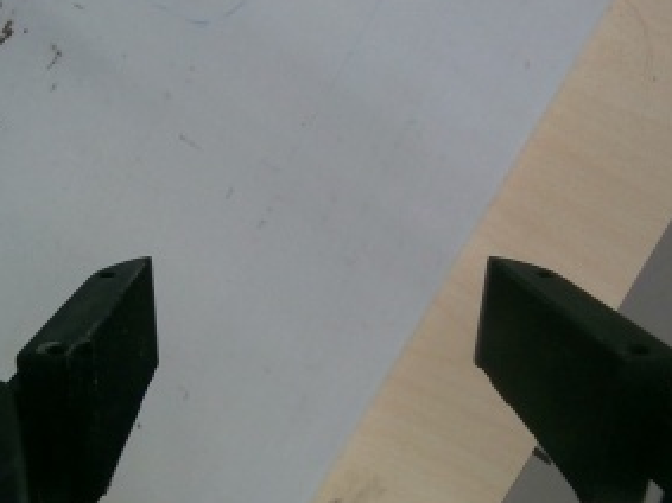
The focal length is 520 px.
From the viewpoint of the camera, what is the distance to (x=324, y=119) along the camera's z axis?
325mm

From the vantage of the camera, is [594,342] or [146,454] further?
[146,454]

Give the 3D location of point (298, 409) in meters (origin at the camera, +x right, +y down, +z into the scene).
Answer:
(-0.025, 0.101, 0.326)

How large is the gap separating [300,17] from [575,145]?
204 millimetres

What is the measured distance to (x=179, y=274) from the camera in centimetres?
31.3

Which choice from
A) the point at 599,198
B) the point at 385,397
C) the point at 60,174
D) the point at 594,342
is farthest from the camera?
the point at 599,198

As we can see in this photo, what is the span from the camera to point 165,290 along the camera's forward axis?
31.2cm

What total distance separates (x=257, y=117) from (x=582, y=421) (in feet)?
0.910

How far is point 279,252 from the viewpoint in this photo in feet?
1.057

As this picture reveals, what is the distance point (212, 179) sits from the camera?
31.5cm

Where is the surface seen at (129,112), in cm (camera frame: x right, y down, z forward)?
(-12.8, -8.6, 30.7)

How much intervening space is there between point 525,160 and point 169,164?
0.774ft

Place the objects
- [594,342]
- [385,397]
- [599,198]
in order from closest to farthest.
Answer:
[594,342], [385,397], [599,198]

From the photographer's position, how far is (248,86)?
31.8 cm

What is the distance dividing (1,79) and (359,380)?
0.292 m

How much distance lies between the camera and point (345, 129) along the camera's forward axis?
1.075 ft

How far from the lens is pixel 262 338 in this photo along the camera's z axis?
1.055 ft

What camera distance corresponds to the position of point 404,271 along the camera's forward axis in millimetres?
335

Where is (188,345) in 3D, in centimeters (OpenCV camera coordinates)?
(-9.3, 5.9, 31.4)

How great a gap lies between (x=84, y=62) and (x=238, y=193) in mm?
125

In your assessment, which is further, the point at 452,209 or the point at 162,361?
the point at 452,209

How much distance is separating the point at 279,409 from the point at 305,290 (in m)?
0.077

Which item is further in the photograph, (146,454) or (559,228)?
(559,228)
